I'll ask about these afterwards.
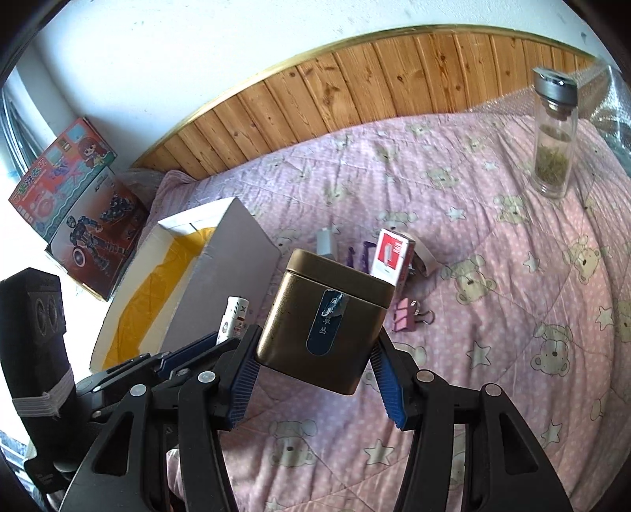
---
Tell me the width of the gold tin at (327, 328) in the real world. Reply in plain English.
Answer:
Maybe 4.4cm.
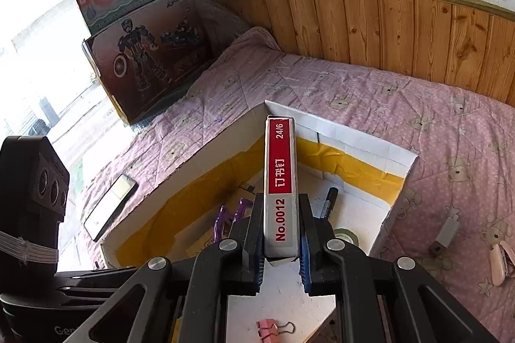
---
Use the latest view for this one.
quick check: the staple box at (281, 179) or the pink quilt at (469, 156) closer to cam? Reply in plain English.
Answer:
The staple box sits closer.
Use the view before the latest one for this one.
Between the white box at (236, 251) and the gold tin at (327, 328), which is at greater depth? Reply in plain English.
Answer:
The white box is further away.
